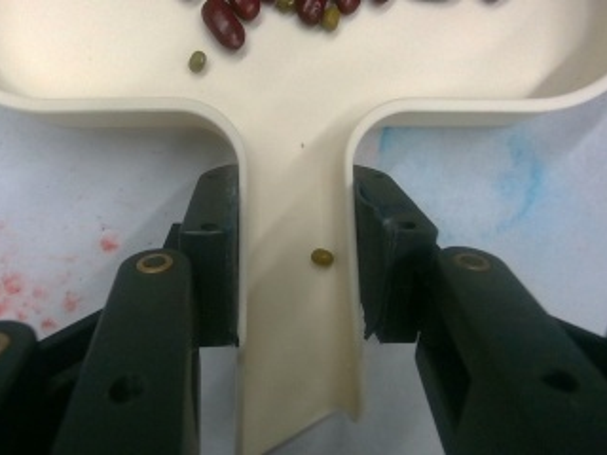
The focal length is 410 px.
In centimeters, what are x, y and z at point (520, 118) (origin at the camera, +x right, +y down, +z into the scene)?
(5.1, -2.6, 10.0)

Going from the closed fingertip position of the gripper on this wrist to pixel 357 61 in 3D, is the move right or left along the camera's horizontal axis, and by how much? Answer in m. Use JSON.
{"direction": "right", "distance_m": 0.018}

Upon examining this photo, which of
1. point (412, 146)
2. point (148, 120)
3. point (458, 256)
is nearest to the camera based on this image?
point (458, 256)

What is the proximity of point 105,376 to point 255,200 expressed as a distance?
62mm

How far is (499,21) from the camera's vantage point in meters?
0.112

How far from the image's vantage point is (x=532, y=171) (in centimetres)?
12.1

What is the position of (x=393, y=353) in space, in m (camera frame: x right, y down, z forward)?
(0.023, 0.033, 0.109)

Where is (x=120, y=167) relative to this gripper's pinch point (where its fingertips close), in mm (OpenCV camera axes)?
(-46, -12, 1)

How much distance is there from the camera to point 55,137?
0.107 metres

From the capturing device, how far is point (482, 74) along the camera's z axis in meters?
0.110

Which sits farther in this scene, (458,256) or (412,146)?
(412,146)

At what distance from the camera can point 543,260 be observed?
0.119 metres

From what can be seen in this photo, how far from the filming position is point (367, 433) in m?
0.110

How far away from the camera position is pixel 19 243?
104mm

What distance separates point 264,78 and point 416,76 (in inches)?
1.54

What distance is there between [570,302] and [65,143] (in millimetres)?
145

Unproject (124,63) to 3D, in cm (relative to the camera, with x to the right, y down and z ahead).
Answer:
(-4.6, -4.2, 10.1)

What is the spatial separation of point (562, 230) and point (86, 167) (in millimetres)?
133

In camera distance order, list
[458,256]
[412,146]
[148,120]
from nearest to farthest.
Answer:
[458,256] → [148,120] → [412,146]

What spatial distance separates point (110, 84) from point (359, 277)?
77mm

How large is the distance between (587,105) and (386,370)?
0.311ft

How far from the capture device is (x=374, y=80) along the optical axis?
4.22 inches

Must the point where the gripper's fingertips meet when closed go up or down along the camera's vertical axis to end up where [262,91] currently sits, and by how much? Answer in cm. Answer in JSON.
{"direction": "up", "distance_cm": 3.0}

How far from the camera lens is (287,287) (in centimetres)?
10.0

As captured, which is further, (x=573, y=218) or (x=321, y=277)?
(x=573, y=218)

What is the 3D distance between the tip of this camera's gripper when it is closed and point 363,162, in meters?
0.023
